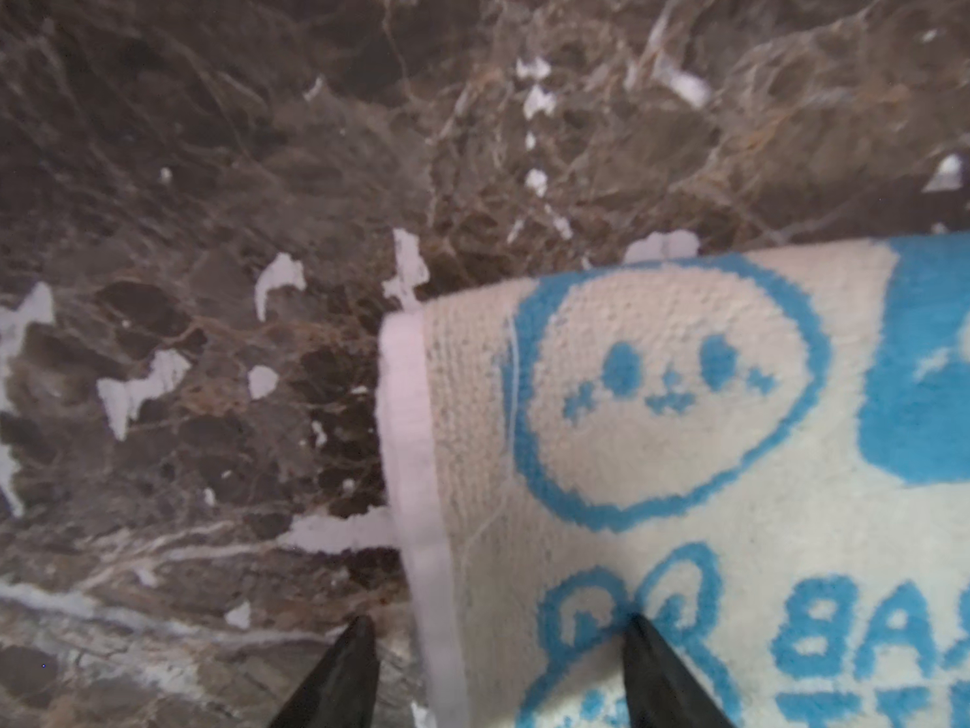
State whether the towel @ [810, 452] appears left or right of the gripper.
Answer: Right.
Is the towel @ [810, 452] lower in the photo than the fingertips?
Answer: No.
